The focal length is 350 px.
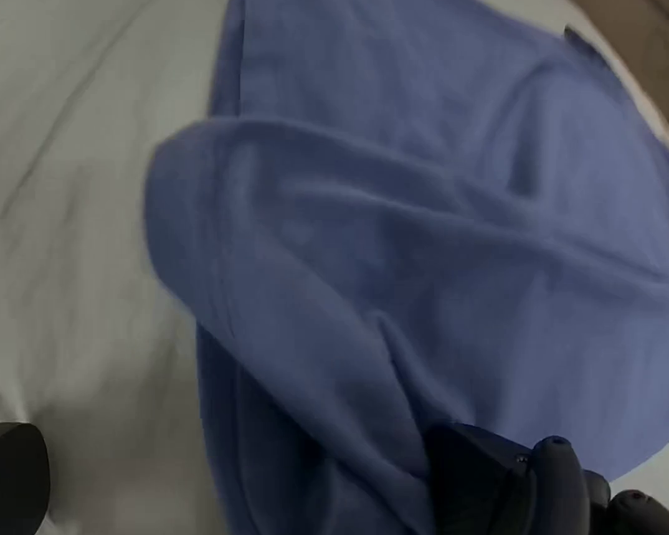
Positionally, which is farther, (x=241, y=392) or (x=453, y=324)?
(x=453, y=324)

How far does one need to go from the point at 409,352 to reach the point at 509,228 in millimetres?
81

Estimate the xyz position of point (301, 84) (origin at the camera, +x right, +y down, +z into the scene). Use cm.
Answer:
(-1.0, -7.7, 13.7)

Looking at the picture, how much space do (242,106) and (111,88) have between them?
0.172 feet

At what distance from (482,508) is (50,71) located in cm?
22.9

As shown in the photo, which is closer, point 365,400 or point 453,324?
point 365,400

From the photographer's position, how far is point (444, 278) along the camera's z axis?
6.45 inches

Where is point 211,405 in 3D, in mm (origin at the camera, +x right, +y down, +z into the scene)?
(-33, 39, 90)

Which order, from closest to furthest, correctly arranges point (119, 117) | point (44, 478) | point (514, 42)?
1. point (44, 478)
2. point (119, 117)
3. point (514, 42)

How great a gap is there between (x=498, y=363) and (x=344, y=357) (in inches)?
3.30

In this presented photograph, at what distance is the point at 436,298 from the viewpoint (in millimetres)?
161

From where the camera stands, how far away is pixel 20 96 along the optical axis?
0.089 m

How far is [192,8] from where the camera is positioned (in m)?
0.132

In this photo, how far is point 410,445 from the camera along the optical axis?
0.428ft

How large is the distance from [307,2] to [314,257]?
0.138 m

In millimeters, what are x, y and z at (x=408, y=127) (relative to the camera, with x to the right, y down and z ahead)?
(35, -61, 151)

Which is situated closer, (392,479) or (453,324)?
(392,479)

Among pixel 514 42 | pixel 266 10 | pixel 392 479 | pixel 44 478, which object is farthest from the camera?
pixel 514 42

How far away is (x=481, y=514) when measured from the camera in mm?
94

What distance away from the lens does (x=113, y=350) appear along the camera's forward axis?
0.265 ft

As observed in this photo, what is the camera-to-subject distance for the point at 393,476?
0.402ft

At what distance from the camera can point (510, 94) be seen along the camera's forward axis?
192 mm

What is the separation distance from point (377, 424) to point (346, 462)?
0.72 inches
